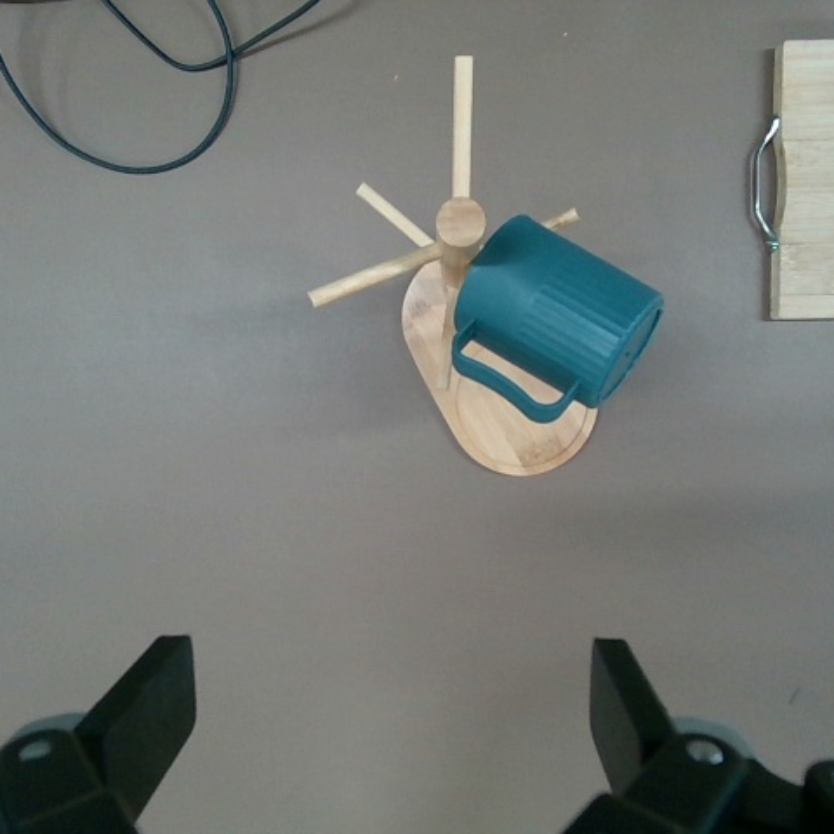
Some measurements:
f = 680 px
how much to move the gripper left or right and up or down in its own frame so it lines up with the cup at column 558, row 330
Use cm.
right: 7.6; up: 9.5
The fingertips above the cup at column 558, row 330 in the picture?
no
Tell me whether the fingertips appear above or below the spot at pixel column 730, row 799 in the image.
above
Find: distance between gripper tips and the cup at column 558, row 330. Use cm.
23.8
